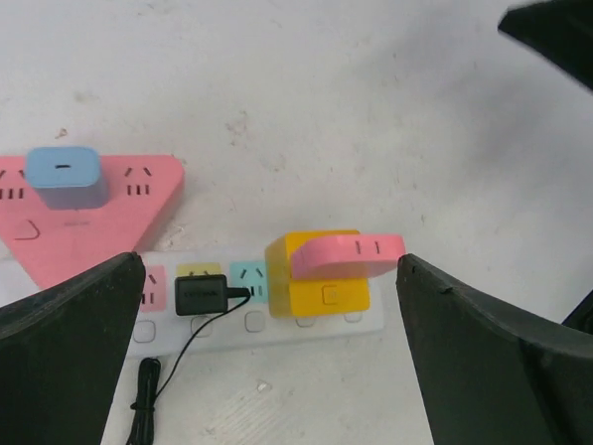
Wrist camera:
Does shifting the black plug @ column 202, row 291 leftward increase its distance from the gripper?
Yes
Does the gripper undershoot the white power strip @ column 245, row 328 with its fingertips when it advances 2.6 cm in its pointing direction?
Yes
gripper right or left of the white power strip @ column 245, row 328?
Right
